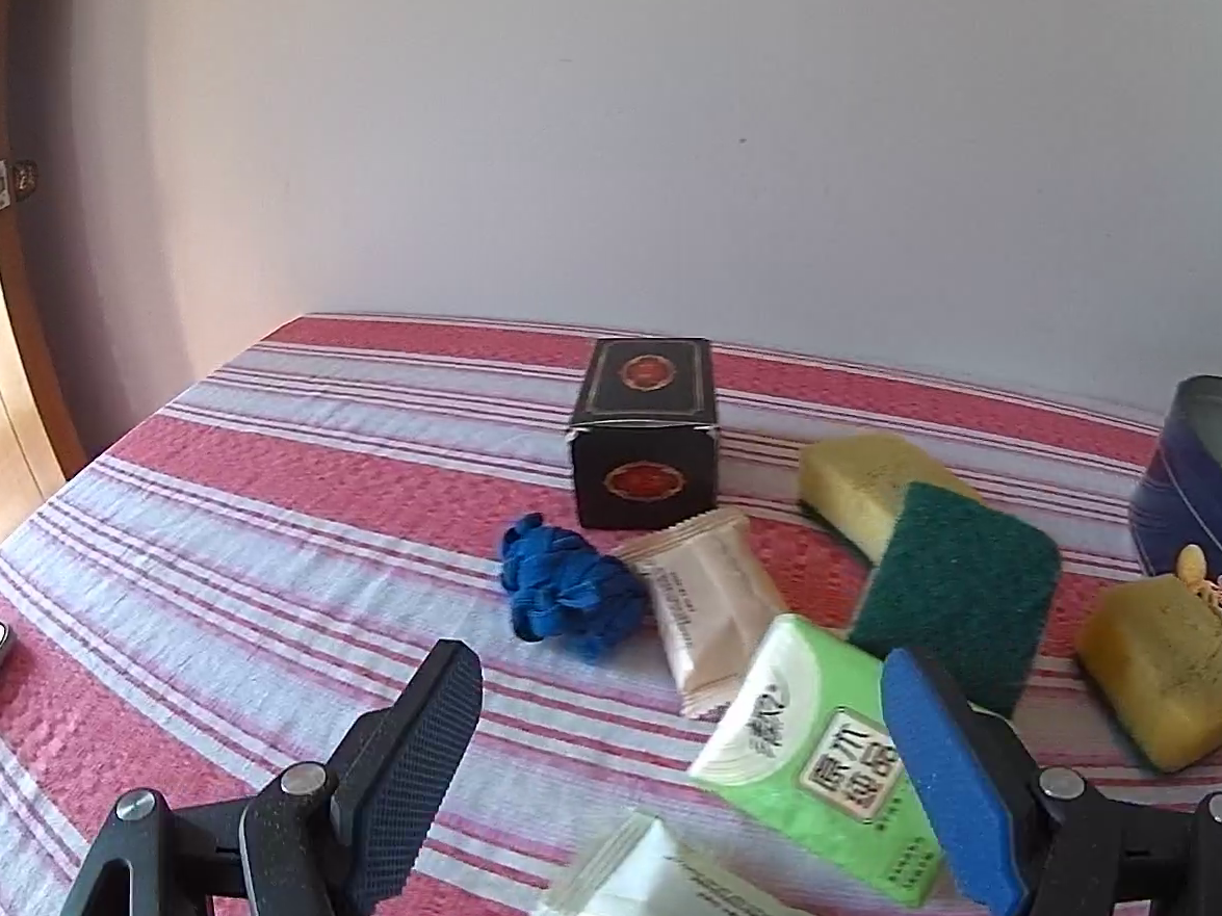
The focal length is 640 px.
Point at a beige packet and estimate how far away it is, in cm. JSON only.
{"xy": [715, 605], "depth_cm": 19.3}
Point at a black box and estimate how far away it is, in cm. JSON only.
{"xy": [644, 441], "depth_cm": 23.1}
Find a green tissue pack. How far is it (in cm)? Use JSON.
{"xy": [819, 752], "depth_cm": 13.5}
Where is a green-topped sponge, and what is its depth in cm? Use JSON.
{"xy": [961, 594], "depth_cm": 16.6}
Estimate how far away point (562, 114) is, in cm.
36.4
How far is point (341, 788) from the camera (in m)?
0.067
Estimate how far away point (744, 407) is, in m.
0.347
